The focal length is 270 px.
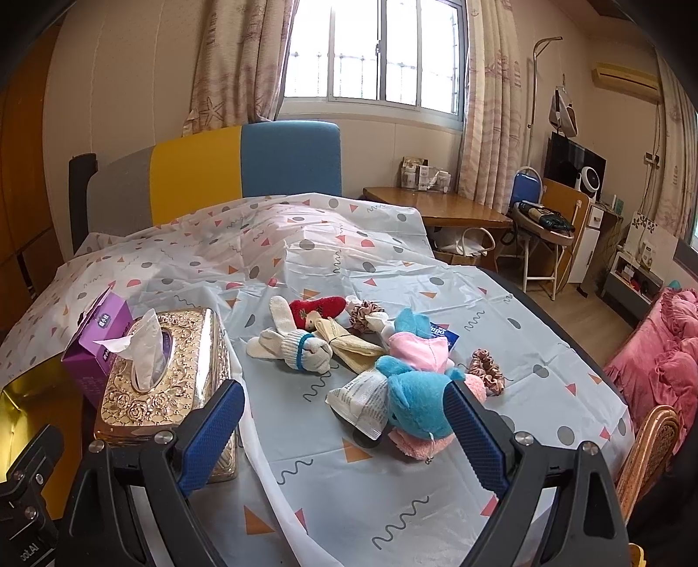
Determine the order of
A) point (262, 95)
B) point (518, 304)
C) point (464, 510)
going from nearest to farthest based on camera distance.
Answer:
point (464, 510)
point (518, 304)
point (262, 95)

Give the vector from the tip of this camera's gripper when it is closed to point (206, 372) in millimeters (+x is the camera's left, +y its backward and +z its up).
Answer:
(122, -81, -24)

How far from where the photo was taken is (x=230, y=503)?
185mm

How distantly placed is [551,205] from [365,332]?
197.2 cm

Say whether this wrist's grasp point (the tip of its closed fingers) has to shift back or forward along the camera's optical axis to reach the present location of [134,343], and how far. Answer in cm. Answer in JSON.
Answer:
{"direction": "forward", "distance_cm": 2.8}

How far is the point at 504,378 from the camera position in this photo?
0.317 metres

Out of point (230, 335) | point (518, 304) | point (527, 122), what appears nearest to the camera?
point (230, 335)

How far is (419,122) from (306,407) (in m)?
1.484

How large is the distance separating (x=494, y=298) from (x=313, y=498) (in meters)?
0.487

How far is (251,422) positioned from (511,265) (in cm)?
199.7

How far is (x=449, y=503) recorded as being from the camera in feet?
0.626

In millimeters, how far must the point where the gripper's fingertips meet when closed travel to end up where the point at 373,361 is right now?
215

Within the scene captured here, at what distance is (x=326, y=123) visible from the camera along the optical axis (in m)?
0.895

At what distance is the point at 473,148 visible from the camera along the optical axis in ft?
3.672

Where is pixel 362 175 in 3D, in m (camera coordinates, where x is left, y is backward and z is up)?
(-0.099, -1.258, 0.663)

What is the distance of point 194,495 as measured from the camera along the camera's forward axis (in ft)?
0.603

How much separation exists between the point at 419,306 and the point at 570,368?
0.304m

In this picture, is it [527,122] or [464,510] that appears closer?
[464,510]

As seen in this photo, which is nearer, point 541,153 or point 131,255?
point 131,255

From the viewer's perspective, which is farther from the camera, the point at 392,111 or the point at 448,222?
the point at 392,111

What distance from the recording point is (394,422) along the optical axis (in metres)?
0.230

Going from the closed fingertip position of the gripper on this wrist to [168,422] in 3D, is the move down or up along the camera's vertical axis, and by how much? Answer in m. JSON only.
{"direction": "down", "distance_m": 0.052}

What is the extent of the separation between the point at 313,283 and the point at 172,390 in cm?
33.5

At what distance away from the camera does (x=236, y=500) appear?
0.189m

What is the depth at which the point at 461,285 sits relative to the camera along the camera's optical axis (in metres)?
0.526

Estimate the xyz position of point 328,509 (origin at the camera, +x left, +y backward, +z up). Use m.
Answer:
(0.014, -0.193, -0.188)

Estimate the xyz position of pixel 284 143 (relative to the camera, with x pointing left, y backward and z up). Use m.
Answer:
(0.221, -0.857, 0.605)
